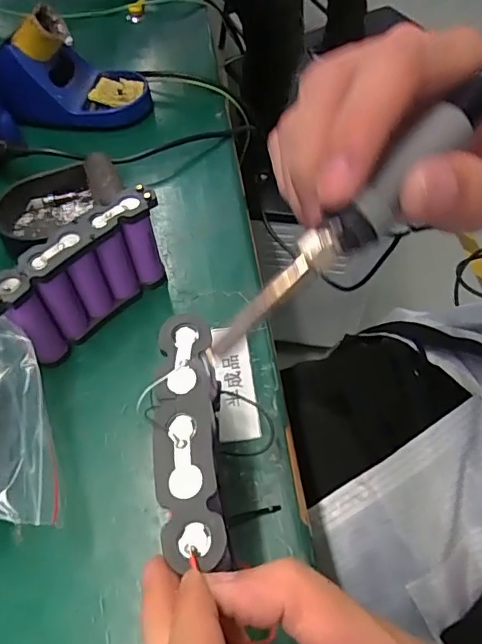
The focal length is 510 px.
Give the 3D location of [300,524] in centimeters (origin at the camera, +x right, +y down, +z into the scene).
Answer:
(3.2, 10.8, 28.0)

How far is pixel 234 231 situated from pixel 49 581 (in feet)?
0.87

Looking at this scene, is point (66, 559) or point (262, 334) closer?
point (66, 559)

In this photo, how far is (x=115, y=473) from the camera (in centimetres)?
29.9

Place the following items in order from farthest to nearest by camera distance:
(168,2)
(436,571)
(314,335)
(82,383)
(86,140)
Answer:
(314,335) → (168,2) → (86,140) → (436,571) → (82,383)

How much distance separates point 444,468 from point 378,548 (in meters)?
0.08

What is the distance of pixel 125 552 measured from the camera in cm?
27.5

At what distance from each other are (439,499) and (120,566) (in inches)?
9.55

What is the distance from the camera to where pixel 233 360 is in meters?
0.34

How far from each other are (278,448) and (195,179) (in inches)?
10.15

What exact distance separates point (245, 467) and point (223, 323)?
10.2cm

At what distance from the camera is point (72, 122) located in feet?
1.60

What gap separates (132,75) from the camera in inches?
20.29

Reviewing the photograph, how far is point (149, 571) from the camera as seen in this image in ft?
0.61

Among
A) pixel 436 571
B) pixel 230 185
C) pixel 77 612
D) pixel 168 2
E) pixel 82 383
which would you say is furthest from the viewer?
pixel 168 2

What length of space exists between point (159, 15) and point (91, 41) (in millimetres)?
94

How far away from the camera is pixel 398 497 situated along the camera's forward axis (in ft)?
1.30

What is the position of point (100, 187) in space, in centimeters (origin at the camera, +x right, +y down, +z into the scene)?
(-11.1, -10.6, 40.0)

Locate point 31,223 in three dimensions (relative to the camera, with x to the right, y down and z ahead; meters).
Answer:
(-0.171, -0.081, 0.416)

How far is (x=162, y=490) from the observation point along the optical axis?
0.674 feet

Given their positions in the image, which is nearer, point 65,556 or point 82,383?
point 65,556

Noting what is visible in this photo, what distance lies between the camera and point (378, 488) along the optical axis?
40.3cm

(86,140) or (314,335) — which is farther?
(314,335)
